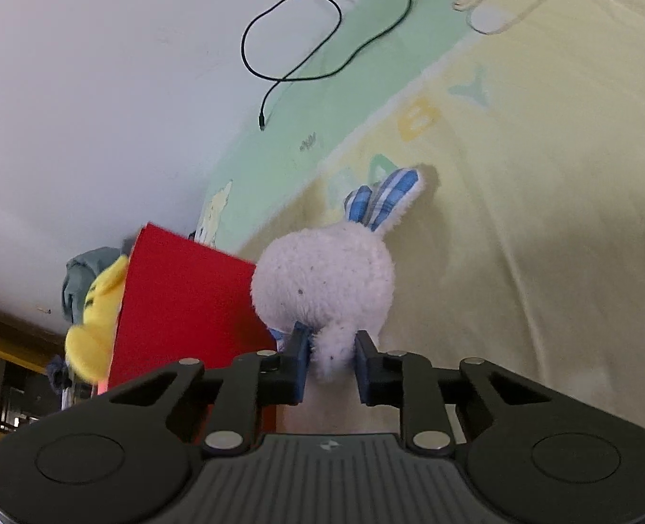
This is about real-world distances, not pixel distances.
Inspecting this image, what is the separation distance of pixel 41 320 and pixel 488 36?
245.8 centimetres

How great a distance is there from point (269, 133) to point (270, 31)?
17.2 centimetres

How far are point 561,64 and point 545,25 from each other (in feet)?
0.13

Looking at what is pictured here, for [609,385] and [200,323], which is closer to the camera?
[609,385]

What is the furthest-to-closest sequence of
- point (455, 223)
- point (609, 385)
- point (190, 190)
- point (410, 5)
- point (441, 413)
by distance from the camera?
point (190, 190) → point (410, 5) → point (455, 223) → point (609, 385) → point (441, 413)

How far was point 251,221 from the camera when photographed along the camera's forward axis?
443 millimetres

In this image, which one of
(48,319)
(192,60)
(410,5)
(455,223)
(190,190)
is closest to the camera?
(455,223)

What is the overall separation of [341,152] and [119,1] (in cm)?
47.6

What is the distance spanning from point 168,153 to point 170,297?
557 millimetres

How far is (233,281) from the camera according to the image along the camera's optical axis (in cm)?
29.2

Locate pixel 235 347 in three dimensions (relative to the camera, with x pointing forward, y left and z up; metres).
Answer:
(0.267, 0.068, -0.067)

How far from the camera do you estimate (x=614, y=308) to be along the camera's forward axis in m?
0.10

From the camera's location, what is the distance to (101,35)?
430mm

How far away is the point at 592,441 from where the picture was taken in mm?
46

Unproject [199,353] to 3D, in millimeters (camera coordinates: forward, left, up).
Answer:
(244, 90, -67)

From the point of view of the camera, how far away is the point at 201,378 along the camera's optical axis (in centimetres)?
8.6

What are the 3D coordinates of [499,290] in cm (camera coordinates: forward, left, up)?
(14.8, -8.1, -1.4)

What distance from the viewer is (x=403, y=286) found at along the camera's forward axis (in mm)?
201

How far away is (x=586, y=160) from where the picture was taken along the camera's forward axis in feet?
0.41

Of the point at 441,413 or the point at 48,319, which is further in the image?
the point at 48,319

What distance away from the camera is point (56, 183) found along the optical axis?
29.04 inches

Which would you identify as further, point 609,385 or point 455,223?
point 455,223

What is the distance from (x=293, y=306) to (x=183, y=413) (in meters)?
0.08
